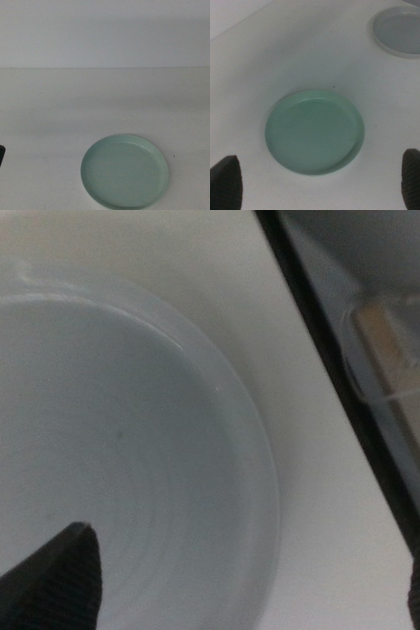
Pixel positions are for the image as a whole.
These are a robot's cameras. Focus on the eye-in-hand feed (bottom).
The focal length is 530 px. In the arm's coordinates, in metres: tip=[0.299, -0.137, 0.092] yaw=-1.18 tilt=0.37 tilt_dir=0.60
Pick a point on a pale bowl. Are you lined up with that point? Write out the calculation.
Pale bowl: at (30, 444)
Going straight down, the gripper lands at: (264, 502)
Offset right in the picture ~ -0.091 m
Offset up in the picture ~ 0.021 m
Picture right, in the arm's axes = (cos(yaw), sin(yaw)) = (cos(-1.18), sin(-1.18)) = (0.381, -0.925)
Picture up, in the arm's axes = (-sin(yaw), cos(yaw)) = (0.925, 0.381)
Move = offset right * picture right + offset up * picture up = -0.091 * (0.381, -0.925) + 0.021 * (0.925, 0.381) = (-0.015, 0.092) m
Target = tip + move = (0.299, -0.137) + (-0.015, 0.092) = (0.284, -0.045) m
Length of the move = sqrt((-0.015)**2 + 0.092**2) = 0.093 m
Lined up (within 0.02 m)? 0.093 >= 0.02, so no
